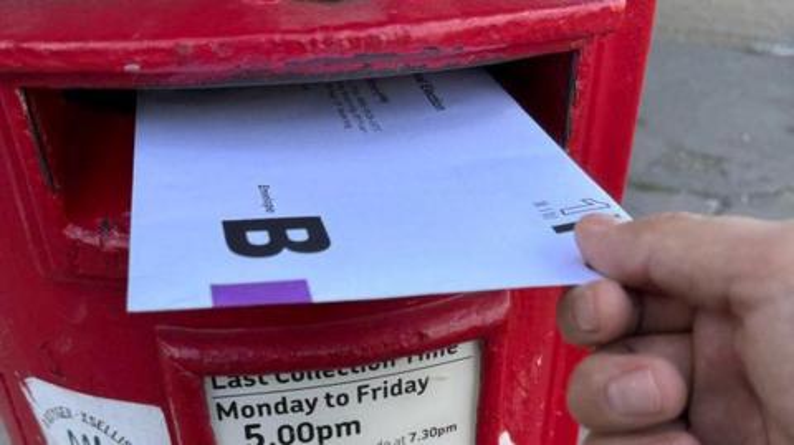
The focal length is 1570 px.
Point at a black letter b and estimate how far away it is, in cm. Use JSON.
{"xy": [275, 235], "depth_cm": 53.2}
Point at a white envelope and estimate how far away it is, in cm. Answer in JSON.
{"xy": [351, 194], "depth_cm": 55.7}
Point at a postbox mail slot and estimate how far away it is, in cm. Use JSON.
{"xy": [108, 141], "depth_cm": 68.4}
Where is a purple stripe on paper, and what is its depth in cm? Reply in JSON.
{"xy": [260, 293], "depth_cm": 50.1}
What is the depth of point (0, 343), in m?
0.676
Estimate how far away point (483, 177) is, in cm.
56.7
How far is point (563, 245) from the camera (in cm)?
52.5
